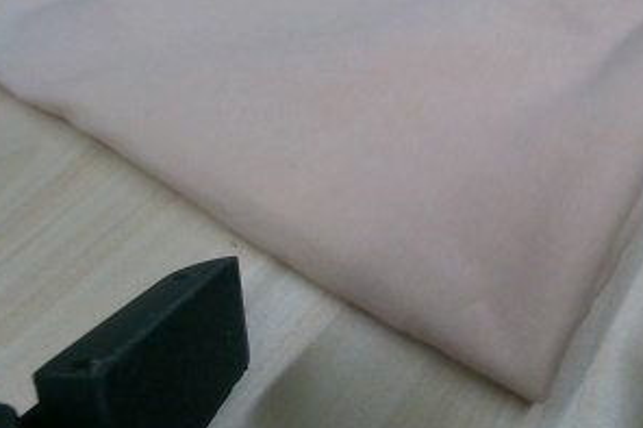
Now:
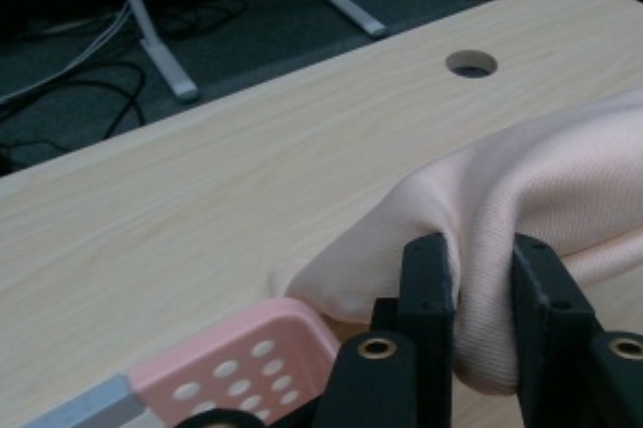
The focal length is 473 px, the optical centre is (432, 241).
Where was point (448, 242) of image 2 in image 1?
out of view
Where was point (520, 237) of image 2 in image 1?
moved
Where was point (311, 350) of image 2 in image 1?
out of view
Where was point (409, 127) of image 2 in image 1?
out of view
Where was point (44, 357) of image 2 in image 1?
out of view
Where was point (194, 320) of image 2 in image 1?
out of view
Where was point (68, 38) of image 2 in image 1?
out of view
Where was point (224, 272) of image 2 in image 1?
out of view
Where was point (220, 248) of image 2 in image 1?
out of view
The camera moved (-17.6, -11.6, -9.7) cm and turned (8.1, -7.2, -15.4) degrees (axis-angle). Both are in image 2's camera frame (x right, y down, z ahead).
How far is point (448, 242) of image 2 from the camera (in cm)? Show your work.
In image 1: out of view, so can't triangulate
Estimated depth: about 10.5 cm
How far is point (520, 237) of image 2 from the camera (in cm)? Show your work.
In image 1: it moved, so can't triangulate
Estimated depth: about 10.3 cm
